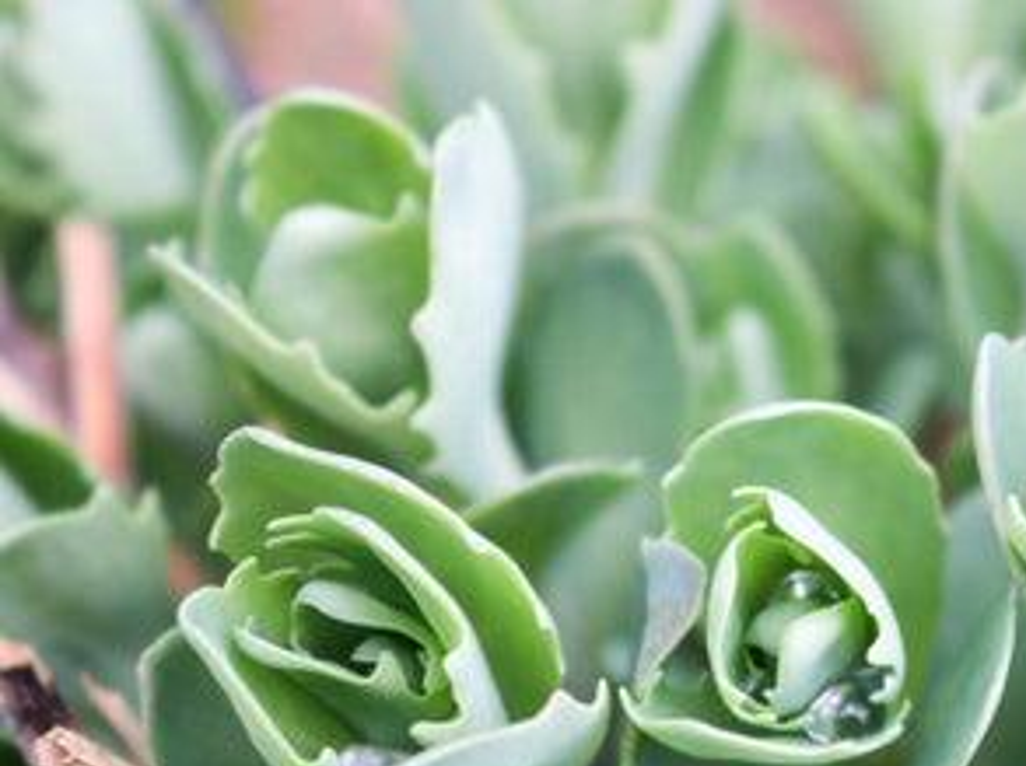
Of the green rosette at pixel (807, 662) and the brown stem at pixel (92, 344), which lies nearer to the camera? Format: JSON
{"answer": "green rosette"}
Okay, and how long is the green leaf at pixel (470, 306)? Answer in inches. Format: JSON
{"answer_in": 1.2}
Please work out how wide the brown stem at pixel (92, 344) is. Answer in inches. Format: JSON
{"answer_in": 0.2}
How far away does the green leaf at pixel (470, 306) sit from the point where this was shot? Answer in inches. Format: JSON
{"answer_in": 11.7}
